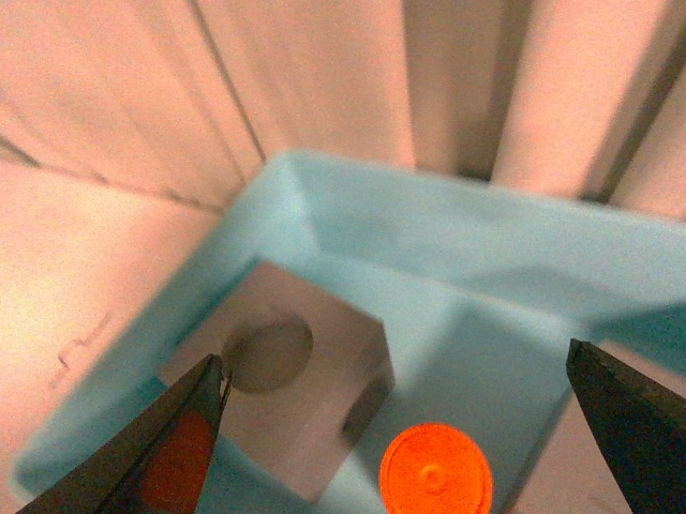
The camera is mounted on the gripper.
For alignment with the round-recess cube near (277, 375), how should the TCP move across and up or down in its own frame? left by 1.6 inches, then down by 3.4 inches
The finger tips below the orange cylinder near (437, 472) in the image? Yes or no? no
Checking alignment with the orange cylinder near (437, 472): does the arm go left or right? right
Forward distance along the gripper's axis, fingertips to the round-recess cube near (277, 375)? about 3.2 inches
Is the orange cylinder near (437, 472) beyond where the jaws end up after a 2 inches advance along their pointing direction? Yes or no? no
